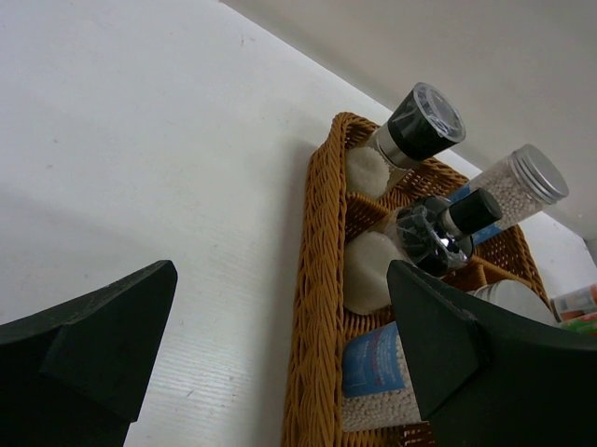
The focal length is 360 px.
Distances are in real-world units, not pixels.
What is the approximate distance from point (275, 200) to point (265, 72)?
20.1 cm

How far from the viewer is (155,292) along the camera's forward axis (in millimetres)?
130

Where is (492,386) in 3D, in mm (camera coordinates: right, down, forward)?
(40, 32, 72)

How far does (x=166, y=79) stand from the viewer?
0.358m

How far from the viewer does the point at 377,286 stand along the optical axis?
0.282 m

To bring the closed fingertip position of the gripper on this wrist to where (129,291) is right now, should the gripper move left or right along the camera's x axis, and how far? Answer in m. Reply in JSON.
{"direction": "left", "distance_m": 0.045}

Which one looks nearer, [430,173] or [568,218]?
[430,173]

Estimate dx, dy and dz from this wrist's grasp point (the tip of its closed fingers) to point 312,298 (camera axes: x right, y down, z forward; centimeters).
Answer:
(2.1, 3.6, 12.4)

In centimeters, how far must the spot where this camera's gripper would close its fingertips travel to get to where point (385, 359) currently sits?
9.8

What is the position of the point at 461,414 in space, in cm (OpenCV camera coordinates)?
(4.1, 4.5, 8.6)

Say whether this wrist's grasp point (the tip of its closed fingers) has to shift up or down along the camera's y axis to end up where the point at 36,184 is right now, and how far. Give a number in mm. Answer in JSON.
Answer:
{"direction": "up", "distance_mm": 46}

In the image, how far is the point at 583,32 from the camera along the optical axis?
0.493 meters

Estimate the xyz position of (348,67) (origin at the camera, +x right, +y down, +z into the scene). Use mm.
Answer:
(90, -256, 573)

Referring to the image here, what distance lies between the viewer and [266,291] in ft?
0.964

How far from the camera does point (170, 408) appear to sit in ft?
0.713

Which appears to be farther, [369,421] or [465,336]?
[369,421]

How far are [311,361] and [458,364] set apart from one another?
16.7cm

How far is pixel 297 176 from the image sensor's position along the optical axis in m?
0.385

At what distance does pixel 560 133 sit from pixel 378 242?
549mm

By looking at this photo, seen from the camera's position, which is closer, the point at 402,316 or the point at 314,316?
the point at 402,316

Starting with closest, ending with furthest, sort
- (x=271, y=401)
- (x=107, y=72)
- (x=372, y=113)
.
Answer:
1. (x=271, y=401)
2. (x=107, y=72)
3. (x=372, y=113)

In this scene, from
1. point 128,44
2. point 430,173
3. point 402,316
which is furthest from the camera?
point 430,173

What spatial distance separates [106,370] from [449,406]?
9.1 cm

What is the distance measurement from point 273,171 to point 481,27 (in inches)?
15.23

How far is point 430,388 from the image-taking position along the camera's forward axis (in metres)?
0.105

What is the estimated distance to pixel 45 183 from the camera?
24.6 centimetres

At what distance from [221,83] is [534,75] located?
47.7 centimetres
